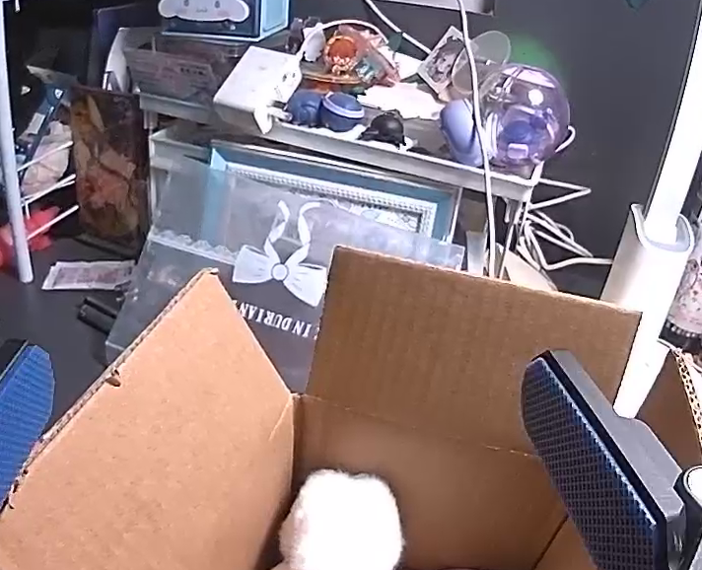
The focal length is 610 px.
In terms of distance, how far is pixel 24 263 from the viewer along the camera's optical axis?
0.480 metres

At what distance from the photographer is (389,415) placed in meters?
0.258

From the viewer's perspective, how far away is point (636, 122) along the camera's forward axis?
503mm

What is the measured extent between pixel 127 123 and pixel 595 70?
423 millimetres

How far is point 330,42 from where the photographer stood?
1.480 feet

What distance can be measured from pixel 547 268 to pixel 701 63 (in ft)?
0.768

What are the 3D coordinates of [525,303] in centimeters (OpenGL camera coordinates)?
(6.9, -0.9, -23.5)

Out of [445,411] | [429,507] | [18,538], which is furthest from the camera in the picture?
[429,507]

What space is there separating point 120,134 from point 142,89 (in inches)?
1.98

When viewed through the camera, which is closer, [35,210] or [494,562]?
[494,562]

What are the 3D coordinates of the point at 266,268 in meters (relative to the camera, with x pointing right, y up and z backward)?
(-0.058, 0.011, -0.419)

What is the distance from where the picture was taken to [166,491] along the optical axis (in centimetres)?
18.5

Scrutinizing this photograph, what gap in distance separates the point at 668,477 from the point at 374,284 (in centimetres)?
17.8

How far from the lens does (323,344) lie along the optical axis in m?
0.258

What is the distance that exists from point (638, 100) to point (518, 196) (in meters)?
0.213

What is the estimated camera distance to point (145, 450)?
0.593 ft

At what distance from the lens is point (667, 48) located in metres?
0.462

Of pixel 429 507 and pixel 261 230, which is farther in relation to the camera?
pixel 261 230

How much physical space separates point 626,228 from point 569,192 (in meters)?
0.135

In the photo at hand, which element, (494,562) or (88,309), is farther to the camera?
(88,309)

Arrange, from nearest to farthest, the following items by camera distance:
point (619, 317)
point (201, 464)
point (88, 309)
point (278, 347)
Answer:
point (201, 464)
point (619, 317)
point (278, 347)
point (88, 309)

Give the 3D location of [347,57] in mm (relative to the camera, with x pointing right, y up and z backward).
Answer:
(-1, 179, -458)

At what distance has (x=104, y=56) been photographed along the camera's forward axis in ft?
1.671
